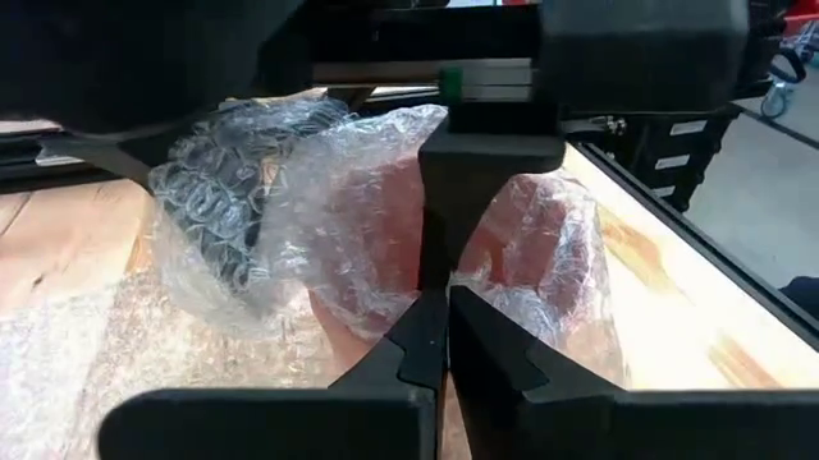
**Question:** From the tips of the fingers, how far forward along the approach axis is the mug at (383, 243)? Report lengths in meters. Just the number.
**Answer:** 0.027

**Question:** sideways and vertical correction to aim the gripper at the mug at (383, 243)? Report lengths in meters.
**Answer:** left 0.020 / up 0.008

